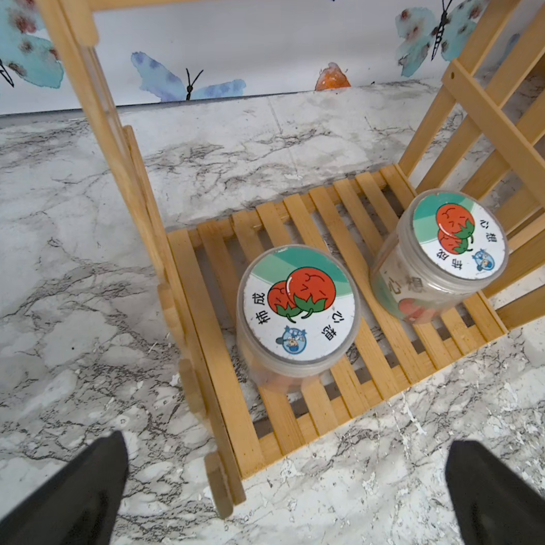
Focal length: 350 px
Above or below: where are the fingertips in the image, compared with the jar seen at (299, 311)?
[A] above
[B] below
B

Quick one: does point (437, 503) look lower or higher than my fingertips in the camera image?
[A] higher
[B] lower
B

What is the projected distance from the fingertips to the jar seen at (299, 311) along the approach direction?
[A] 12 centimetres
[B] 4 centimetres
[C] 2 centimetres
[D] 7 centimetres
A

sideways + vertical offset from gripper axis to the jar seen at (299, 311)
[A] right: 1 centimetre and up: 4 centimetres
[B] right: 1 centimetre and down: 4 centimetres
B

